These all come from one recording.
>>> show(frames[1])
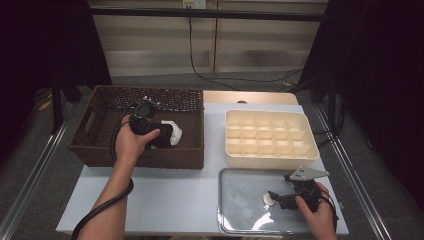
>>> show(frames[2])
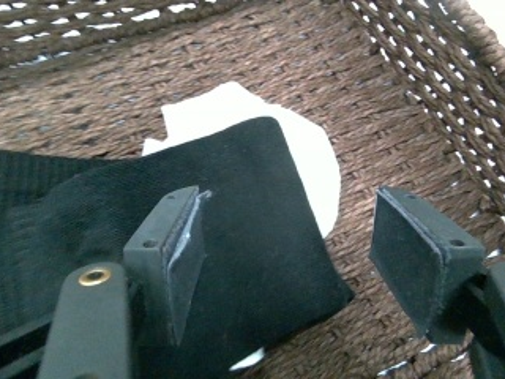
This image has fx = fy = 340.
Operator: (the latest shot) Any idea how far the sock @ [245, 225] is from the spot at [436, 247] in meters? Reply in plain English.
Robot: A straight line from the sock @ [245, 225] to the spot at [436, 247] would be 0.103m long.
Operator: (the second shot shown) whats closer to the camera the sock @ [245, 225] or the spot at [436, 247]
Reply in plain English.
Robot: Checking the sock @ [245, 225] against the spot at [436, 247], the one with less depth is the spot at [436, 247].
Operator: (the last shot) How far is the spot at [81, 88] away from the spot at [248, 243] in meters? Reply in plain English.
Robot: From the spot at [81, 88] to the spot at [248, 243] it is 0.138m.
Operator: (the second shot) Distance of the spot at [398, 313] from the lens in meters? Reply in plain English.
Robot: The z-distance from the camera to the spot at [398, 313] is 0.178m.
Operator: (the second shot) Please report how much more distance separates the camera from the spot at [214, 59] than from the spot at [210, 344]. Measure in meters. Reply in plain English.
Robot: Relative to the camera, the spot at [214, 59] is deeper than the spot at [210, 344] by 0.063m.
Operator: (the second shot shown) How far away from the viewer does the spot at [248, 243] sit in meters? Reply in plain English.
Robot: Seen from the camera, the spot at [248, 243] lies at a depth of 0.165m.
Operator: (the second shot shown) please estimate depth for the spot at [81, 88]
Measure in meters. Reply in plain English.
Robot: The estimated depth of the spot at [81, 88] from the camera is 0.204m.
